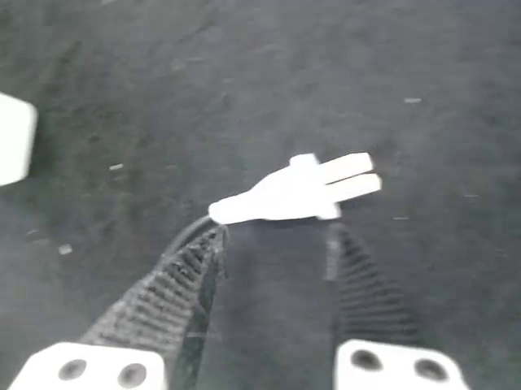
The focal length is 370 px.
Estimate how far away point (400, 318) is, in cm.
8.7
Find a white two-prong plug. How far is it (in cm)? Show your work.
Position in the image: (293, 190)
Edge pixels: (293, 156), (296, 218)
Apparent size = sqrt((296 - 293)^2 + (218 - 156)^2) = 62 px
Real size: about 2.2 cm
Distance = focal length * real size / apparent size = 370 * 2.2 / 62 = 13.1 cm
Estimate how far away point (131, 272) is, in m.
0.14
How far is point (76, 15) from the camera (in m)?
0.12
